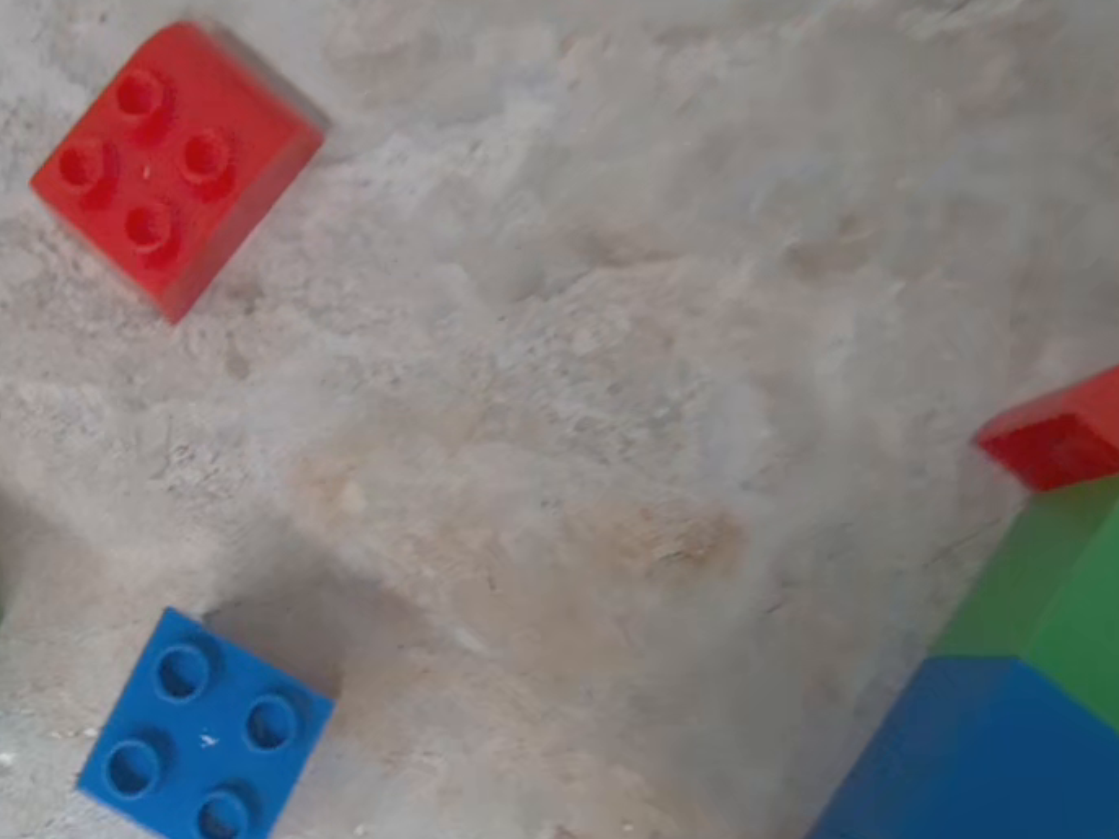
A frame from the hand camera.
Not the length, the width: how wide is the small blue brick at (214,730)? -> Looks like 0.031 metres.
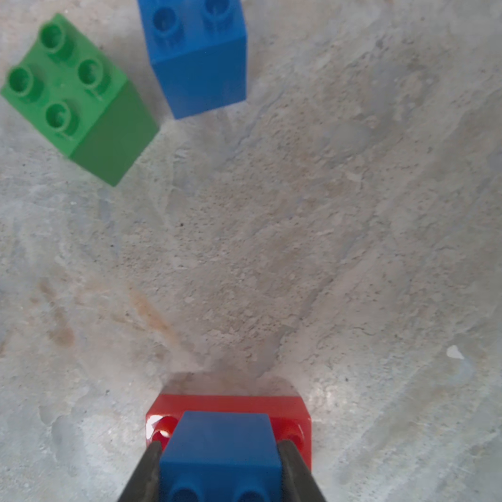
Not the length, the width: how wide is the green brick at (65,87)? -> Looks like 0.030 metres.
